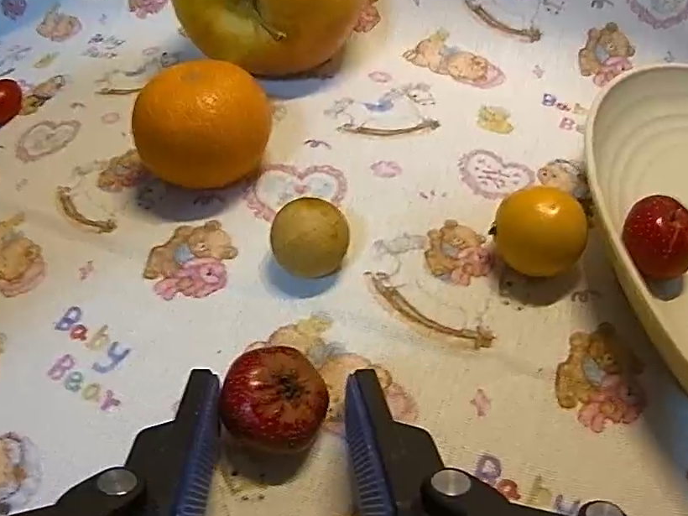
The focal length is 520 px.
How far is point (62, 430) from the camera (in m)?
0.132
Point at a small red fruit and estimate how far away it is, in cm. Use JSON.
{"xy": [659, 235], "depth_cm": 12.4}
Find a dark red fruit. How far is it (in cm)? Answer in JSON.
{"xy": [275, 397], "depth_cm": 11.2}
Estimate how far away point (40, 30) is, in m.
0.320
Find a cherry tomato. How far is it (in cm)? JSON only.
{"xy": [0, 101], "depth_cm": 23.6}
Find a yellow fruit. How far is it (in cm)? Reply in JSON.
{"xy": [541, 231], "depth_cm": 13.1}
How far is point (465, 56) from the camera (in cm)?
22.6
